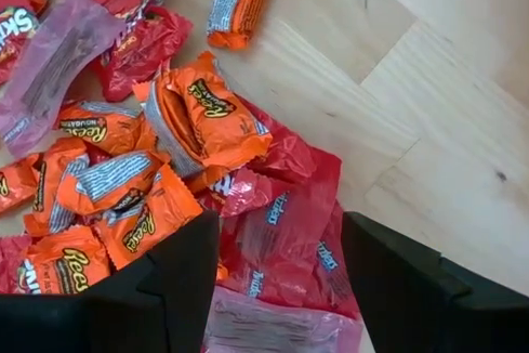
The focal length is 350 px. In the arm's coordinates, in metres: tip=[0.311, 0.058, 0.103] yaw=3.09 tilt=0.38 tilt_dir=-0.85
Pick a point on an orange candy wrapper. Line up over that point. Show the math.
Orange candy wrapper: pixel (64, 267)
Going straight down, the gripper lands at: (311, 182)
Error right in the picture ≈ -0.157 m
Error up in the picture ≈ -0.060 m
Picture right, in the arm's axes = (cos(yaw), sin(yaw)) = (cos(3.09), sin(3.09)) = (-0.999, 0.052)
Picture up, in the arm's axes = (-sin(yaw), cos(yaw)) = (-0.052, -0.999)
Move = error right × picture right + error up × picture up = -0.157 × (-0.999, 0.052) + (-0.060) × (-0.052, -0.999) = (0.160, 0.052) m
Target = tip + move = (0.311, 0.058) + (0.160, 0.052) = (0.471, 0.110) m
Length of the move = √(0.160² + 0.052²) = 0.168 m
Already lined up (within 0.02 m)? 0.168 ≥ 0.02, so no
